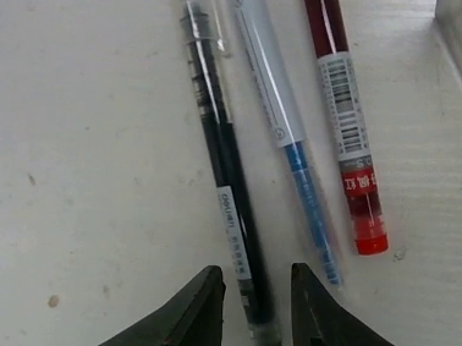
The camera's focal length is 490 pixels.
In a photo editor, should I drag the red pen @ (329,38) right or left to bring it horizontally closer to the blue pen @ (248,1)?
left
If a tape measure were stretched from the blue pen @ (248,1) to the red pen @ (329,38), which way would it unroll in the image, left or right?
right
